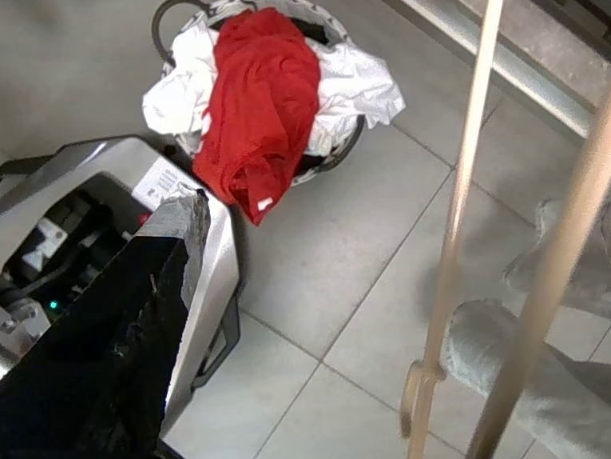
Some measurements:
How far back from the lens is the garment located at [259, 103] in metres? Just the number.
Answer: 0.97
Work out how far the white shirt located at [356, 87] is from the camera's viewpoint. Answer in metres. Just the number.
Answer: 0.99
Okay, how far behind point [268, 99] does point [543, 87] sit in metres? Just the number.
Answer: 0.24
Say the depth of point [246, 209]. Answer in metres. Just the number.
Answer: 1.09
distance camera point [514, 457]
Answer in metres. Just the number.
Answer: 1.41
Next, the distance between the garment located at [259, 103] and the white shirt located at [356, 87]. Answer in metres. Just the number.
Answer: 0.19
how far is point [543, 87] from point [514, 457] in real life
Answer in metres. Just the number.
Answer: 1.01
